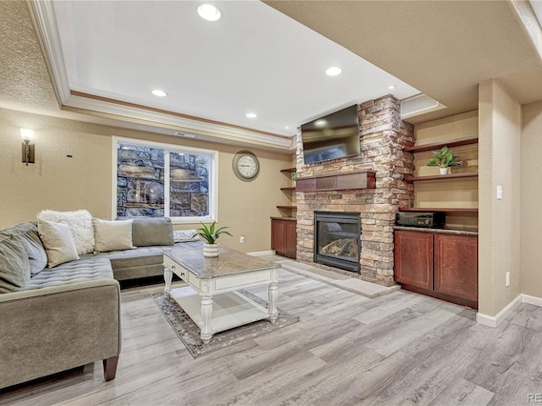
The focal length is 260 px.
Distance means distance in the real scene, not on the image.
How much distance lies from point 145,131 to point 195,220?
1.71 meters

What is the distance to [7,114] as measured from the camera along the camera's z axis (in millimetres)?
3501

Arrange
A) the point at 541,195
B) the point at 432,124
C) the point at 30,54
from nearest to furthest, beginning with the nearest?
1. the point at 30,54
2. the point at 541,195
3. the point at 432,124

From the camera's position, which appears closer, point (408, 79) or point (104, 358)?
point (104, 358)

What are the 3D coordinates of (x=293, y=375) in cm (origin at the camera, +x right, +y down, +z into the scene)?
(15, 111, 167)

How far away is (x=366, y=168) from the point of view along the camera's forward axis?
3659 mm

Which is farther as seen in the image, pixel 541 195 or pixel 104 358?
pixel 541 195

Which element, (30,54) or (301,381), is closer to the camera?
(301,381)

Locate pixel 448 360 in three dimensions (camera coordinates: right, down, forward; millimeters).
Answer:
(1256, 1117, 1795)

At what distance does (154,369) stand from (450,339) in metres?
2.26

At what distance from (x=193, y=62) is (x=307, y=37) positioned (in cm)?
121

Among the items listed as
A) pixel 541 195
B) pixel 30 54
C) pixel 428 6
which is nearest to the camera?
pixel 428 6

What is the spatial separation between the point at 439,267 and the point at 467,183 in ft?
3.62

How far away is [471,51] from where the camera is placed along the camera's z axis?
1875 mm

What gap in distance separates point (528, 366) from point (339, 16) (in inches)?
103

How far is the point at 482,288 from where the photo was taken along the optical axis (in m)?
2.35

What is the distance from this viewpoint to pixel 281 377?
1.66 m

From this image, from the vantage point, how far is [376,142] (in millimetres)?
3529

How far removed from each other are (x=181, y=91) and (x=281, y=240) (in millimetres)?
3323

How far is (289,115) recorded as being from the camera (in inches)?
170

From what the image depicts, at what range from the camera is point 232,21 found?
2.09m

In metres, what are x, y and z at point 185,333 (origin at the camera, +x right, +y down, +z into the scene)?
(-0.71, 1.10, 2.25)

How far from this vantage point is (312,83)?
312 cm
